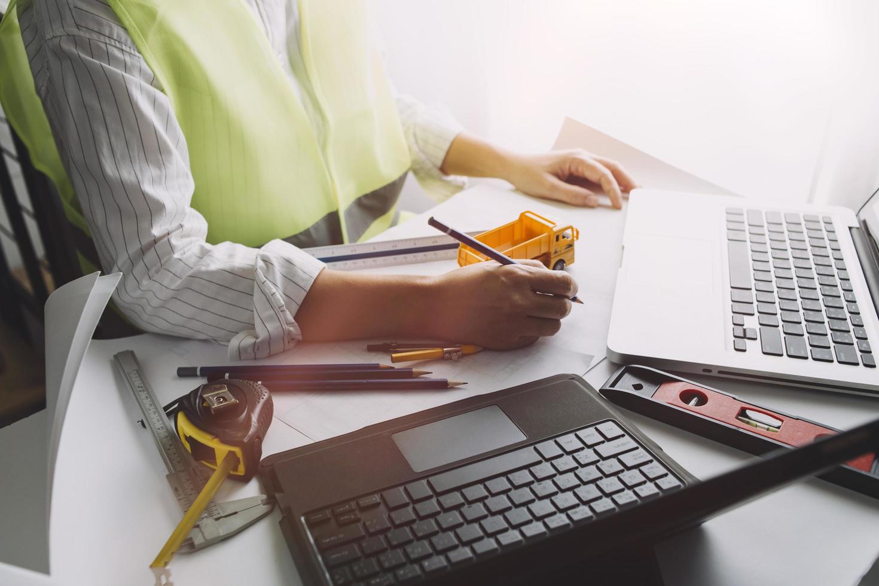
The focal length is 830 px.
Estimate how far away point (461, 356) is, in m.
0.711
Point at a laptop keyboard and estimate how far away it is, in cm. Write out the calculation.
Location: (793, 288)
Endpoints: (736, 207), (844, 364)
Apparent span = sqrt((844 - 736)**2 + (364 - 207)**2) = 191 px
Physical span ~ 17.0 cm
Distance = focal length * physical span / apparent span = 830 * 17.0 / 191 = 73.9 cm
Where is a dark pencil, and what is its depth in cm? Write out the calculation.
Location: (323, 375)
Endpoints: (207, 377), (429, 374)
Apparent span = sqrt((429 - 207)**2 + (377 - 374)**2) = 222 px
Physical span ~ 18.0 cm
Distance = focal length * physical span / apparent span = 830 * 18.0 / 222 = 67.3 cm
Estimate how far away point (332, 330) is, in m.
0.732
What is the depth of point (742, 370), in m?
0.662
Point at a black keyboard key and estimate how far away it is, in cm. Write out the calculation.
Location: (484, 469)
Endpoints: (431, 485), (538, 455)
Apparent span = sqrt((538 - 431)**2 + (485 - 455)**2) = 111 px
Physical span ~ 7.5 cm
Distance = focal length * physical span / apparent span = 830 * 7.5 / 111 = 56.1 cm
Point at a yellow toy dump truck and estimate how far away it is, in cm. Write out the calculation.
Location: (527, 241)
Endpoints: (458, 247), (579, 236)
Apparent span = sqrt((579 - 458)**2 + (247 - 236)**2) = 121 px
Physical span ~ 12.1 cm
Distance = focal length * physical span / apparent span = 830 * 12.1 / 121 = 83.0 cm
